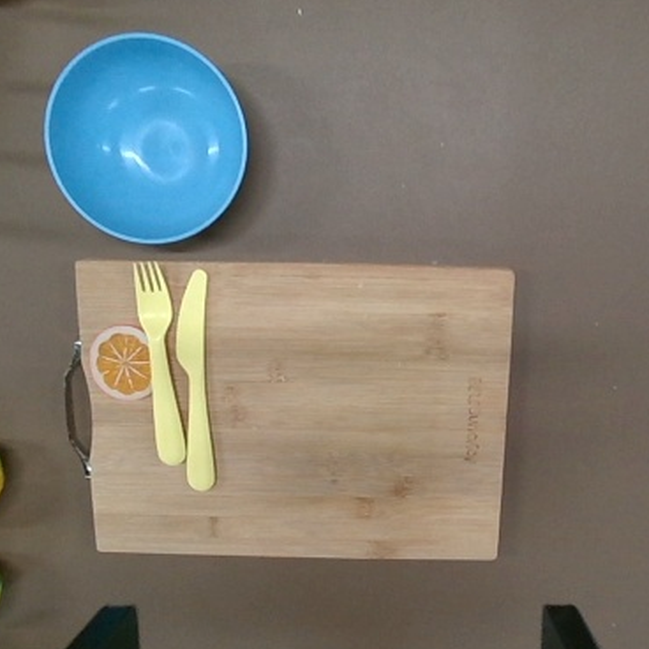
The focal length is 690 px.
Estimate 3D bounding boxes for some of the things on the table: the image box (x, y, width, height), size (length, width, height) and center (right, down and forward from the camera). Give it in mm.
1. blue bowl: [44, 34, 205, 209], [132, 128, 48], [-118, -125, 496] mm

